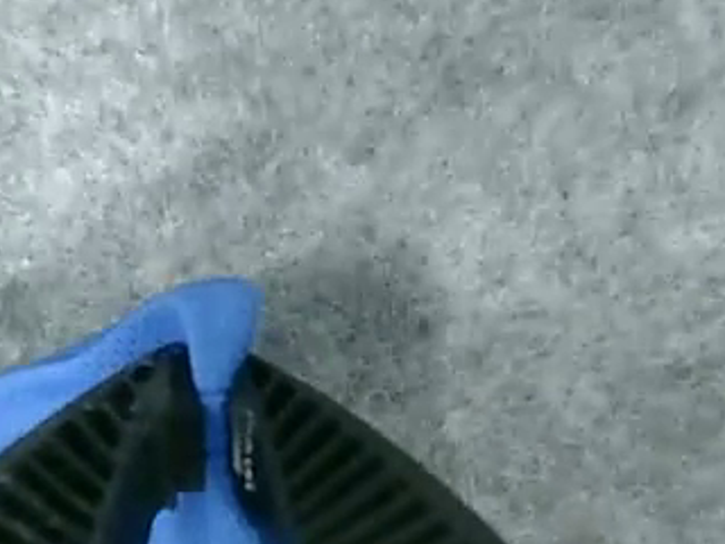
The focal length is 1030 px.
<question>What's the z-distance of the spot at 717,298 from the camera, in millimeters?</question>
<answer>149 millimeters from the camera.</answer>
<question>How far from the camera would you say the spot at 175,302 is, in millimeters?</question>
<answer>Depth: 139 millimeters.</answer>
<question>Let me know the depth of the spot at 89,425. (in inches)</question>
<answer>About 4.5 inches.</answer>
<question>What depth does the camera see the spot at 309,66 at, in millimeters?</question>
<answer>About 137 millimeters from the camera.</answer>
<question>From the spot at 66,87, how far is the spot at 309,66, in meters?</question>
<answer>Looks like 0.033 meters.</answer>
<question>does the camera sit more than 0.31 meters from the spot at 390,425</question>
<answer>No</answer>
